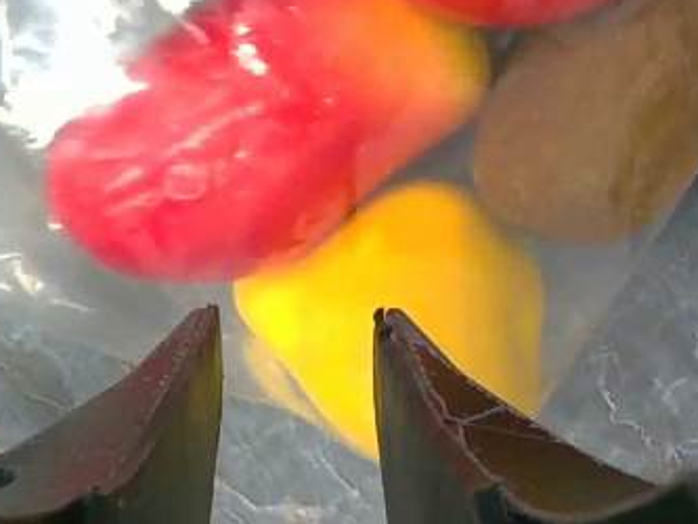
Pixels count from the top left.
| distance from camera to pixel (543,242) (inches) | 8.1 |
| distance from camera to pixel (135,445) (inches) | 3.3 |
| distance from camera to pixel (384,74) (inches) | 7.1 |
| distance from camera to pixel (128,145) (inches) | 7.2 |
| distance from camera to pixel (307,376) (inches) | 8.4 |
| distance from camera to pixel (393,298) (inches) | 7.9 |
